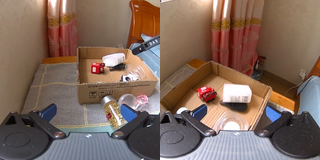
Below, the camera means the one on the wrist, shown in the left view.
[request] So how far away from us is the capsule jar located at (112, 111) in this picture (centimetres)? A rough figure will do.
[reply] about 22 cm
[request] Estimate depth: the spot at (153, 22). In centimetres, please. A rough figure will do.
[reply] about 93 cm
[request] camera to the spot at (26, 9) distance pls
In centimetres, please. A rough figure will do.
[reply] about 28 cm
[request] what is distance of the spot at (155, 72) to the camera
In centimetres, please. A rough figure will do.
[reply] about 71 cm
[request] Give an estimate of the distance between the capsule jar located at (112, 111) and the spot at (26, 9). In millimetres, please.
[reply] about 454 mm
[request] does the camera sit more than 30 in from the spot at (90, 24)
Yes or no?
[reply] yes
